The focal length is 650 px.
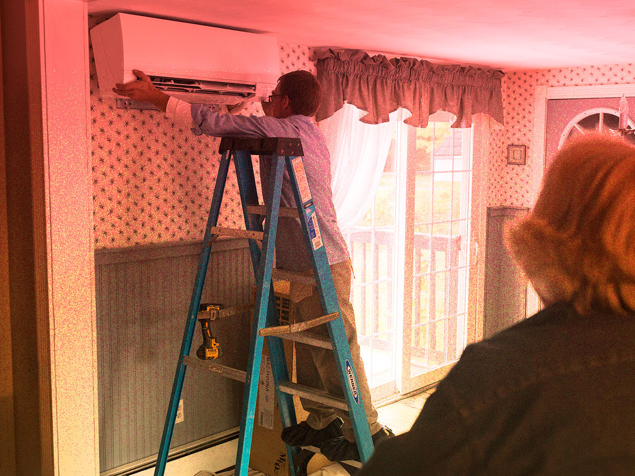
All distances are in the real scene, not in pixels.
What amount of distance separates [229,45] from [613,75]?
334cm

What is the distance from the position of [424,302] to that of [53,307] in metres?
3.06

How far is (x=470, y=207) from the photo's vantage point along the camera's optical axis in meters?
5.21

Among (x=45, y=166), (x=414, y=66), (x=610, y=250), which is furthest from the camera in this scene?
(x=414, y=66)

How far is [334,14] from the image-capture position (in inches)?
109

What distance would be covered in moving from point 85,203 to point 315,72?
1756mm

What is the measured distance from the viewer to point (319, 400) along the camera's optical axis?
9.02 ft

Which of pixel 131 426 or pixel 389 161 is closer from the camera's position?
pixel 131 426

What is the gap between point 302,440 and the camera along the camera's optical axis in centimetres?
285

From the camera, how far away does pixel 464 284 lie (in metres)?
5.31

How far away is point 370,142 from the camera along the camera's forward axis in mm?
4207

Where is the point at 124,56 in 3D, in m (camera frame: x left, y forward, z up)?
(0.77, 2.55, 0.72)

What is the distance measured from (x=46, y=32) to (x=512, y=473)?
90.0 inches

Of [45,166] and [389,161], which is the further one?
[389,161]

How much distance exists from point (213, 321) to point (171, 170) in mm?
837

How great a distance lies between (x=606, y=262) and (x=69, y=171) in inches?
84.8

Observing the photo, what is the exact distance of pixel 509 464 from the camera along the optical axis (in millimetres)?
781

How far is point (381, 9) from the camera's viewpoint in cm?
268

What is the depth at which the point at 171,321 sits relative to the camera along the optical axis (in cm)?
330

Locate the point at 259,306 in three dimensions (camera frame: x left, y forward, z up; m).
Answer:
(0.23, 2.52, -0.27)

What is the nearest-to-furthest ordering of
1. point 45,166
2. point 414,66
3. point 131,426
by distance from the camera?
1. point 45,166
2. point 131,426
3. point 414,66

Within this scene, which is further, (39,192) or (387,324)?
(387,324)

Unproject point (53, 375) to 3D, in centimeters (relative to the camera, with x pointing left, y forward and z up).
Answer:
(104, 253, -54)
